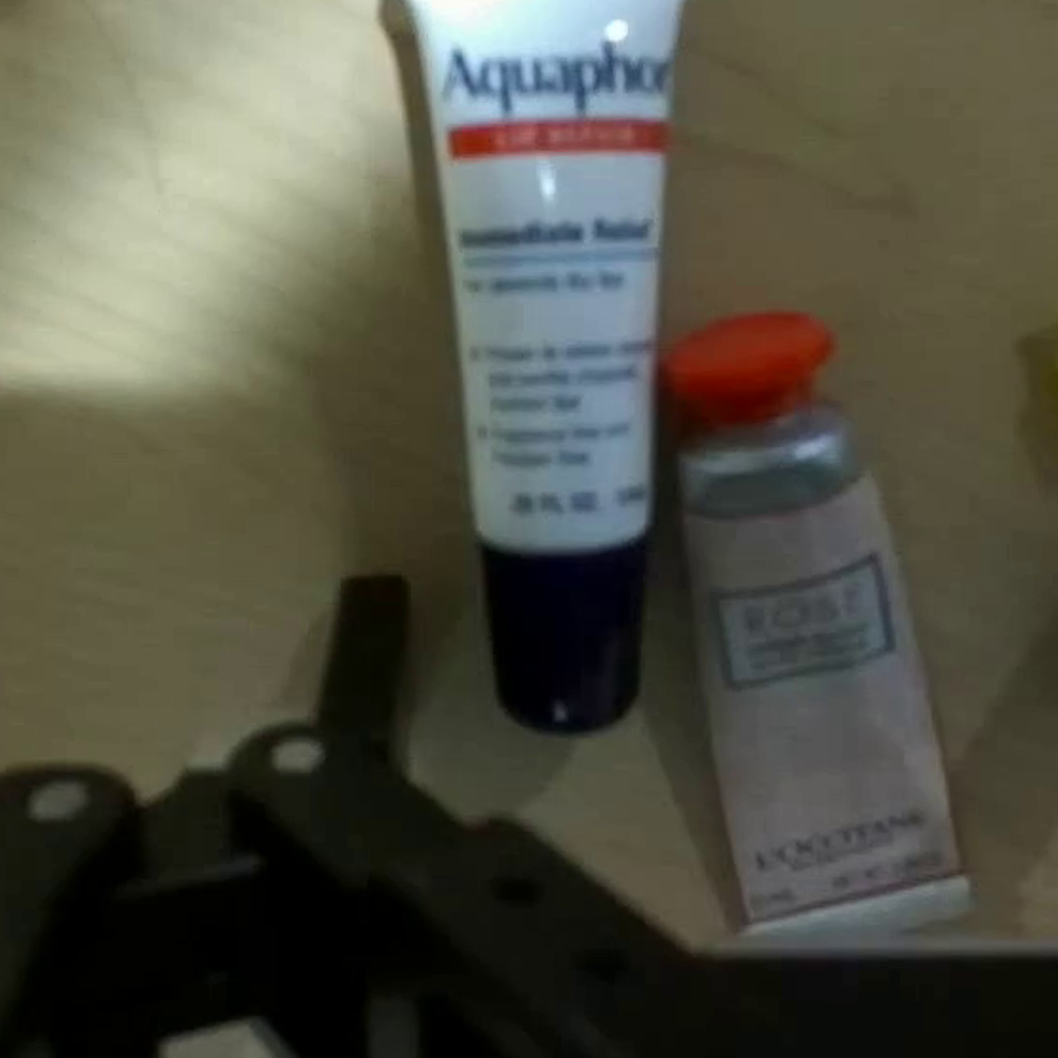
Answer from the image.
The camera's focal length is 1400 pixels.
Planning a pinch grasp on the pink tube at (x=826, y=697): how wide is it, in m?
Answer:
0.023 m
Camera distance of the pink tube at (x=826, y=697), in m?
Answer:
0.157 m
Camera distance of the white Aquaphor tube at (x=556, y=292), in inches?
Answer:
5.4 in
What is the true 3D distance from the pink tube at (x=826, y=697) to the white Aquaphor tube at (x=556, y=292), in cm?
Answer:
5.6 cm
